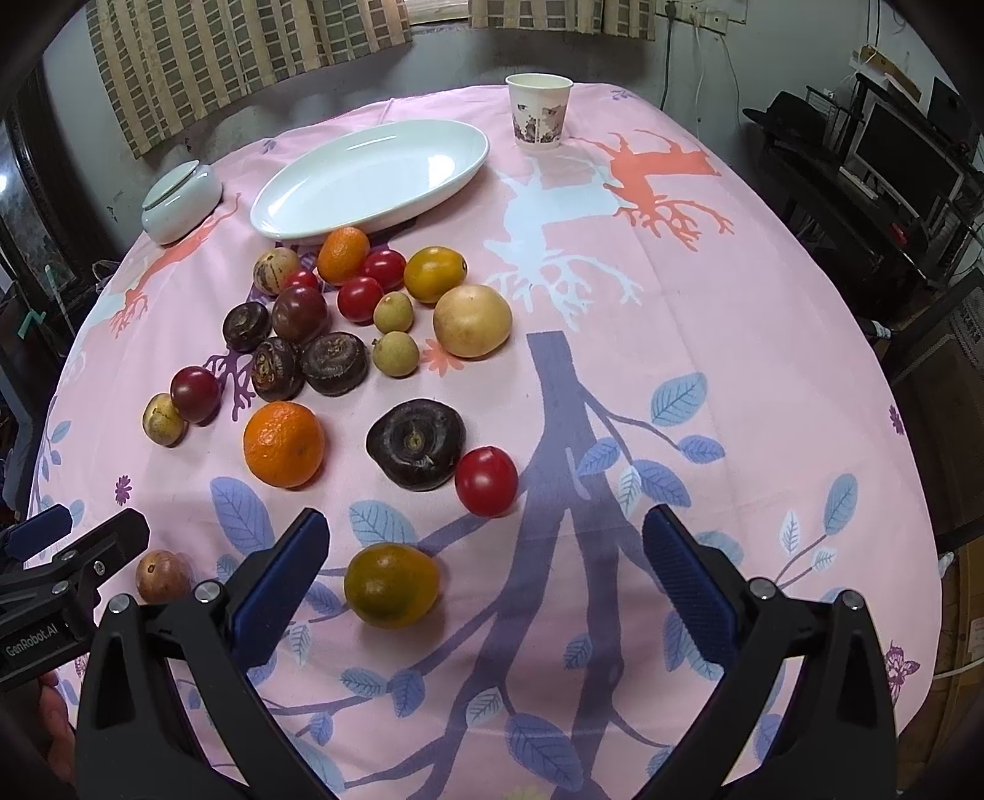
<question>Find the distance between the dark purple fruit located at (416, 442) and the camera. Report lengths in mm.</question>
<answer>about 181 mm</answer>
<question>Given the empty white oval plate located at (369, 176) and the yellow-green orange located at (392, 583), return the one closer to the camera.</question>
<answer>the yellow-green orange</answer>
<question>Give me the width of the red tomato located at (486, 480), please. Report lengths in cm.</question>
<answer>about 3.0 cm</answer>
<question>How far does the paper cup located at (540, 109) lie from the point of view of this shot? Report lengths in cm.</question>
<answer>about 30.4 cm</answer>
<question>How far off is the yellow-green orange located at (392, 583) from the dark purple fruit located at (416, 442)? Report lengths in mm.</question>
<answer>about 69 mm</answer>
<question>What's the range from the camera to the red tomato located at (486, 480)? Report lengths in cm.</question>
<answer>about 16.6 cm</answer>
